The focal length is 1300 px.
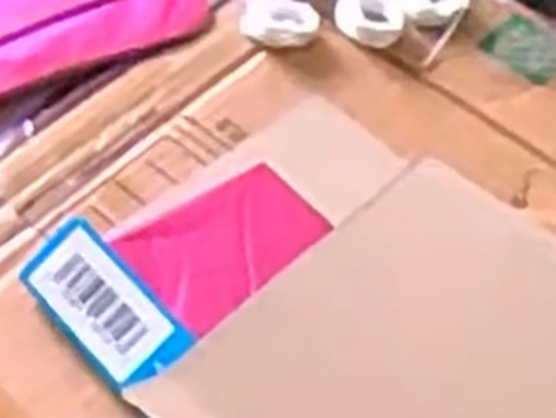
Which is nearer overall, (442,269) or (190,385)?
(190,385)

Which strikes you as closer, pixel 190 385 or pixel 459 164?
pixel 190 385

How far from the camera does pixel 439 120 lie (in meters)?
0.526

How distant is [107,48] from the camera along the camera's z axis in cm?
52.7

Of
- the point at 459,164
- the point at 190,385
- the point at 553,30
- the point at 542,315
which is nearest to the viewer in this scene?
the point at 190,385

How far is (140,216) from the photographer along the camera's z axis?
0.470 metres

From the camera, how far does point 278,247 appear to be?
455 mm

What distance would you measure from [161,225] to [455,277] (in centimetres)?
10.5

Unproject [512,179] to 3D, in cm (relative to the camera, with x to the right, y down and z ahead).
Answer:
(8.9, -1.2, 50.9)

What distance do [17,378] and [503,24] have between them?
0.263 meters

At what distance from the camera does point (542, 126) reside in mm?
528

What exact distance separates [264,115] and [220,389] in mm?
139

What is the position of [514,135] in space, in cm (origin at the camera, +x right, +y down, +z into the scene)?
(9.3, -2.9, 52.3)

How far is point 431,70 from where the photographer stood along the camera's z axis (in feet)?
1.773

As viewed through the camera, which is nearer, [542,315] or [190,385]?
[190,385]

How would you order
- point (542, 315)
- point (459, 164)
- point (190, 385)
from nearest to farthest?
point (190, 385) → point (542, 315) → point (459, 164)

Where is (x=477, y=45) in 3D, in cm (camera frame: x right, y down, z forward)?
(8.3, -6.9, 55.3)

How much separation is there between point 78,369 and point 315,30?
0.183 metres

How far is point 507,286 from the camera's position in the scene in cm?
46.7

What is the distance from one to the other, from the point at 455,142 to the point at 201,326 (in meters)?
0.145

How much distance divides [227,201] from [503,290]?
0.332ft

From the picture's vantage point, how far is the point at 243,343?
0.425 metres

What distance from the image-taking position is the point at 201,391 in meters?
0.408
